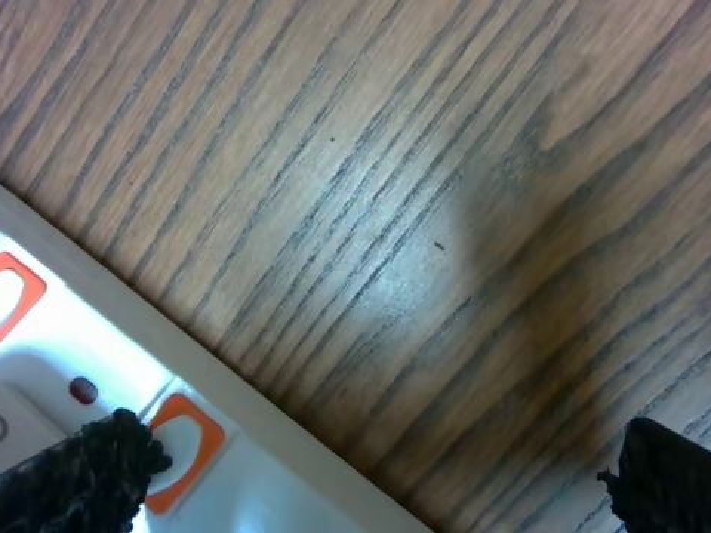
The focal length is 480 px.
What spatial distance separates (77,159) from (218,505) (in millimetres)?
97

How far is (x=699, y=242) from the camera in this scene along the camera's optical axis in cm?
9.8

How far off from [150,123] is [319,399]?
8.3 cm

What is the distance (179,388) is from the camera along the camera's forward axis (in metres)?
0.11

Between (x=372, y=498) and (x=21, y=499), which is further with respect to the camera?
(x=372, y=498)

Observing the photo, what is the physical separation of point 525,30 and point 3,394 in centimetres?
13.1

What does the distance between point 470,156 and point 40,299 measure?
4.08 inches

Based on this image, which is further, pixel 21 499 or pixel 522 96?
pixel 522 96

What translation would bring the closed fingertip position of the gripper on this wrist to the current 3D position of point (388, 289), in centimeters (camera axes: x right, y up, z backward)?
(0.1, 2.9, -2.0)

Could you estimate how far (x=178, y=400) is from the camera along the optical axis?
0.11m

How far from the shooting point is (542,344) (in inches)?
4.21

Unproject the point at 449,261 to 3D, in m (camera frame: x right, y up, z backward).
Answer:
(0.022, 0.001, -0.111)

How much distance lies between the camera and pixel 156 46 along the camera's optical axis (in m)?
0.13

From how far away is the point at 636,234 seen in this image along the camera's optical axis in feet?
0.33

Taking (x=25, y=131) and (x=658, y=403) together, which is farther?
(x=25, y=131)

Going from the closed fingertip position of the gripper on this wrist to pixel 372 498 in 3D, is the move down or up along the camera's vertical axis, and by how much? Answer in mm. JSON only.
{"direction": "down", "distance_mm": 19}

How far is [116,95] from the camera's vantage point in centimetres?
13.1

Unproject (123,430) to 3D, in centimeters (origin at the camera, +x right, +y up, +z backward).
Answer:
(-4.1, -2.9, -8.8)

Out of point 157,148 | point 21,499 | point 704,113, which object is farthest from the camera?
point 157,148

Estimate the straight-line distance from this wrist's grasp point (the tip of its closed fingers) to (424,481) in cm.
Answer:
2.9

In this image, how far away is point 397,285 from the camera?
0.11 metres

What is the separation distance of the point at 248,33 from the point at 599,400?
12.1cm

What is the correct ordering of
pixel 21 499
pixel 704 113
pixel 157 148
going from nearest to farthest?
pixel 21 499
pixel 704 113
pixel 157 148

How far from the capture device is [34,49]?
13.6cm

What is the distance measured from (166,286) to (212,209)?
0.02m

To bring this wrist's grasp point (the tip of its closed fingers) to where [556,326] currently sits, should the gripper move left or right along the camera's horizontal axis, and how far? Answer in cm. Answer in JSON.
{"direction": "right", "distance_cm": 3.9}

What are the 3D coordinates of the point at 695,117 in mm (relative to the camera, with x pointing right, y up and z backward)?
(72, 32, -96)
